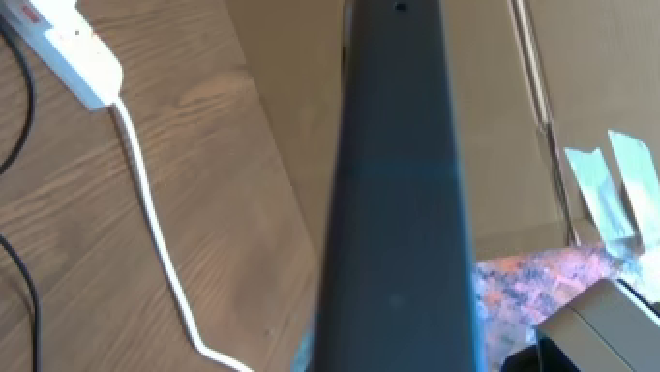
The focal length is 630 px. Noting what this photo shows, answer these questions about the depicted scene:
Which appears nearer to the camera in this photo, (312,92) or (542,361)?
(542,361)

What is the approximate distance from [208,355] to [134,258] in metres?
0.16

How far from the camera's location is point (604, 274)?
105.1 centimetres

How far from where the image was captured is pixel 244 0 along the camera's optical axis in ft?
3.27

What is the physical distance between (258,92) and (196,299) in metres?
0.41

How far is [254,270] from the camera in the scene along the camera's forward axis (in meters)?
0.90

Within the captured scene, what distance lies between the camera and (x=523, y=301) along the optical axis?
110.6cm

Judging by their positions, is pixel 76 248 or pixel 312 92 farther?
pixel 312 92

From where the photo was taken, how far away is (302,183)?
109.6cm

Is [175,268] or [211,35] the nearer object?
[175,268]

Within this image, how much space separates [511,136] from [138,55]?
570 mm

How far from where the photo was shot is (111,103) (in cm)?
67.6

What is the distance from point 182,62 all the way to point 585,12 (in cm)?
57.4

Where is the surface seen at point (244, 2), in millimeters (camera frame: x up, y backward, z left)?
(292, -997, 135)

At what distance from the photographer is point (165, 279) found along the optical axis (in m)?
0.71

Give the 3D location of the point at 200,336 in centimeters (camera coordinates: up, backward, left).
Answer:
(-17.4, -74.4, 15.0)

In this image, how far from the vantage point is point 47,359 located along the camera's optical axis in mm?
531
